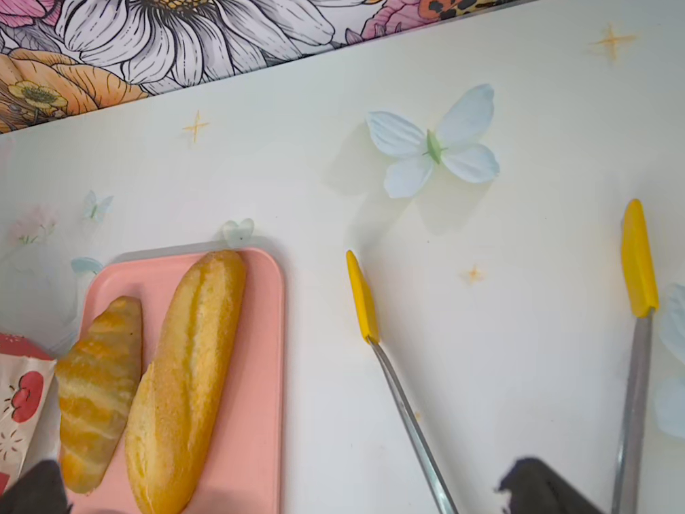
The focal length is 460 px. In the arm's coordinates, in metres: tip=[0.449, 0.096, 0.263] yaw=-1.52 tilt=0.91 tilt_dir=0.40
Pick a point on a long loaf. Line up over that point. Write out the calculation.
Long loaf: at (179, 396)
Spot straight below the gripper: (442, 430)
Offset right in the image ≈ -0.183 m
Offset up in the image ≈ 0.020 m
Image right, in the arm's axes = (cos(yaw), sin(yaw)) = (cos(-1.52), sin(-1.52)) = (0.051, -0.999)
Image up, in the arm's axes = (-sin(yaw), cos(yaw)) = (0.999, 0.051)
Move = offset right × image right + offset up × image up = -0.183 × (0.051, -0.999) + 0.020 × (0.999, 0.051) = (0.011, 0.184) m
New position = tip + move = (0.449, 0.096) + (0.011, 0.184) = (0.460, 0.280) m
Length of the move = √(0.011² + 0.184²) = 0.184 m
Lined up already (within 0.02 m)? 0.184 ≥ 0.02, so no
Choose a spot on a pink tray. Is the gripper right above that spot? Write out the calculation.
Pink tray: at (238, 498)
Spot straight below the gripper: (442, 430)
Offset right in the image ≈ -0.154 m
Offset up in the image ≈ -0.047 m
Image right, in the arm's axes = (cos(yaw), sin(yaw)) = (cos(-1.52), sin(-1.52)) = (0.051, -0.999)
Image up, in the arm's axes = (-sin(yaw), cos(yaw)) = (0.999, 0.051)
Move = offset right × image right + offset up × image up = -0.154 × (0.051, -0.999) + (-0.047) × (0.999, 0.051) = (-0.055, 0.151) m
New position = tip + move = (0.449, 0.096) + (-0.055, 0.151) = (0.394, 0.247) m
Length of the move = √((-0.055)² + 0.151²) = 0.161 m
Lined up (within 0.02 m)? 0.161 ≥ 0.02, so no
